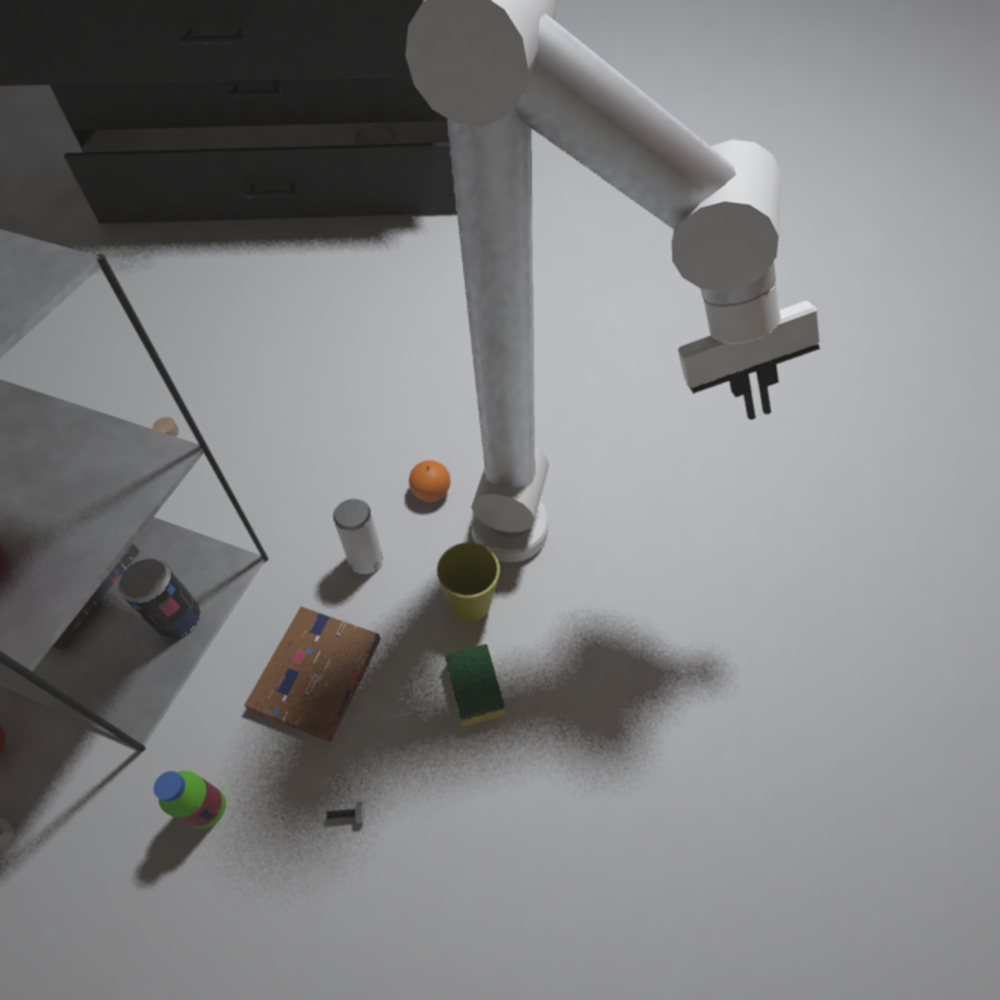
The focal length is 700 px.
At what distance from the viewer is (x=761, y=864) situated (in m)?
0.844

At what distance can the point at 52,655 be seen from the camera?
0.981 m

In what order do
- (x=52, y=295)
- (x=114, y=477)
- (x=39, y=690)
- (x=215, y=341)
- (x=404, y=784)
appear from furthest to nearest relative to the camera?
(x=215, y=341) > (x=39, y=690) > (x=404, y=784) > (x=114, y=477) > (x=52, y=295)

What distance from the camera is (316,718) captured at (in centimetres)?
92.1

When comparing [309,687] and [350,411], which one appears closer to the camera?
[309,687]

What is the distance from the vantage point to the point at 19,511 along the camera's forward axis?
795 millimetres

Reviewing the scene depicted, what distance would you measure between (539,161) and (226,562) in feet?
4.053

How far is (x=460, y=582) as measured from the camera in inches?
40.89

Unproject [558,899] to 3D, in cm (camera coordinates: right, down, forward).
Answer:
(6.9, 47.0, 82.3)

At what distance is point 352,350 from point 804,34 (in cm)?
180.7

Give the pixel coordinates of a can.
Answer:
[159,597]

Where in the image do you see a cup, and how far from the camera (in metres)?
(468, 578), 1.038 metres

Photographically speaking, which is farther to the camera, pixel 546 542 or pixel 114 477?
pixel 546 542

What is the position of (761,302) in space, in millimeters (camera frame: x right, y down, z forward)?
(249, -188, 666)

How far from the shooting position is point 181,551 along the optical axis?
1077 millimetres

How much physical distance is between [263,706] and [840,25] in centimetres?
250.6

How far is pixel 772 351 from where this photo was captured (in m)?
0.721

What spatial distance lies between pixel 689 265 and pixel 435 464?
0.565 metres

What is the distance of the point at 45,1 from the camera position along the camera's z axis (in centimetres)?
113.2
